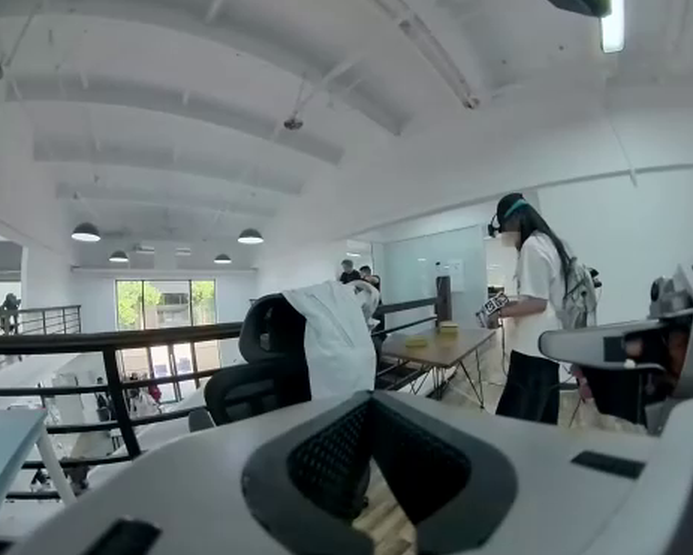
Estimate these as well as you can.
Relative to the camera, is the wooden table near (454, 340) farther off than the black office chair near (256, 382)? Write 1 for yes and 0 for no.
1
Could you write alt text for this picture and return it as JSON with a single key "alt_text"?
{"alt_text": "Wide-angle view of a bright indoor upper level with a dark railing, a table, and a person wearing a headset and a backpack."}
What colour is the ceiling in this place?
The ceiling is white.
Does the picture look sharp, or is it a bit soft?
It looks a bit soft, with little fine detail in the background.
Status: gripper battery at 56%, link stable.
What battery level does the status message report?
56%
